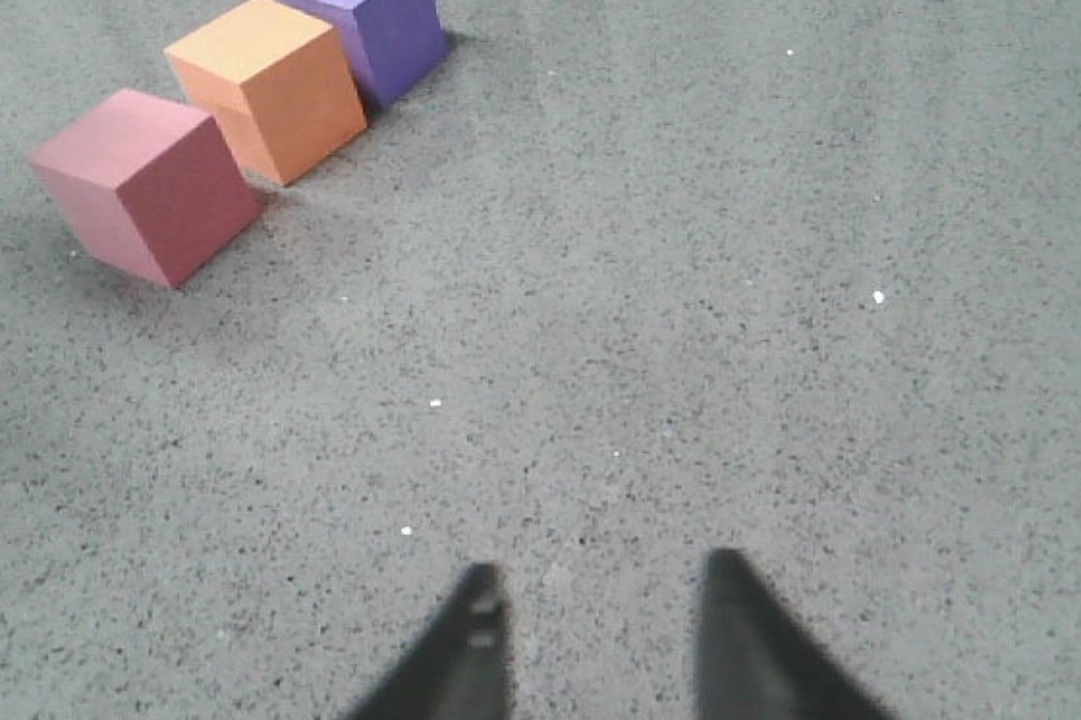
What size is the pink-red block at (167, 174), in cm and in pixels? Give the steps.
True size ≈ 8.5 cm
Edges: (77, 237), (222, 137)
Size in pixels = sqrt((222 - 77)^2 + (237 - 137)^2) = 176 px
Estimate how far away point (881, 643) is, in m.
0.30
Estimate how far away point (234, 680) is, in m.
0.31
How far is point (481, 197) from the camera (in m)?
0.47
